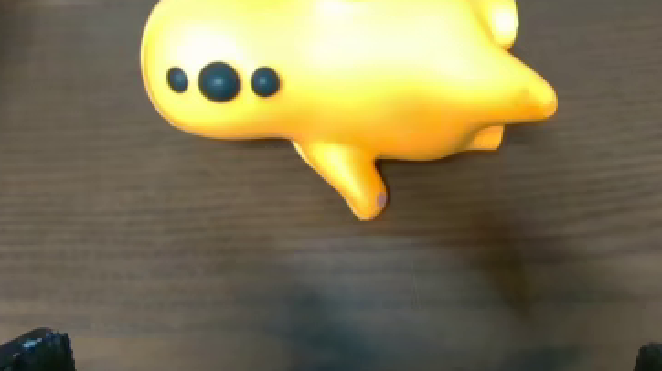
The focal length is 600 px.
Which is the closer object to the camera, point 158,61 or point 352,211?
point 158,61

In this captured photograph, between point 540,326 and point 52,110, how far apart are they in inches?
8.45

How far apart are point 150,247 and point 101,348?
3.9 centimetres

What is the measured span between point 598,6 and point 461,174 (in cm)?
13.0

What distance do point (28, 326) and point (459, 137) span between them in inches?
6.37

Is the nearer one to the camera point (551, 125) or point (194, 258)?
point (194, 258)

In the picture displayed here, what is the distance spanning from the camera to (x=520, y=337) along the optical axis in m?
0.203

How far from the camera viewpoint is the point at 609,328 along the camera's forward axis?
0.205 metres

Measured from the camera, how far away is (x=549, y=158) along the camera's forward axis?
0.243 meters

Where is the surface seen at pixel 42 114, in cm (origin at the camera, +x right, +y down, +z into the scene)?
(-12.3, -3.1, 25.5)

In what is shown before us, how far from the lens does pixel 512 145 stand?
0.246 metres

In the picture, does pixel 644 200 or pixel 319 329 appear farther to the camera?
pixel 644 200

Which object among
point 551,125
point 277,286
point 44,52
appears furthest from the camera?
point 44,52

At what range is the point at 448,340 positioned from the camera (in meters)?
0.203

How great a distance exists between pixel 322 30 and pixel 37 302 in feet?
0.448

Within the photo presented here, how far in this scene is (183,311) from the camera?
0.209 m

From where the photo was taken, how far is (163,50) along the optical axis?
196 millimetres

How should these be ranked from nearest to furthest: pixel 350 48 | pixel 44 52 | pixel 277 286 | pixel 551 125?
pixel 350 48, pixel 277 286, pixel 551 125, pixel 44 52

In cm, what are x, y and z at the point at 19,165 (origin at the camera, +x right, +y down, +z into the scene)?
(-12.5, -0.8, 24.1)

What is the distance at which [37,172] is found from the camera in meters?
0.239

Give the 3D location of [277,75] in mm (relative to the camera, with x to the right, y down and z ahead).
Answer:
(-17, -35, 191)

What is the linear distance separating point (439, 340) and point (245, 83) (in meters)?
0.108

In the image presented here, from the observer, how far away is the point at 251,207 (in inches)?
9.09
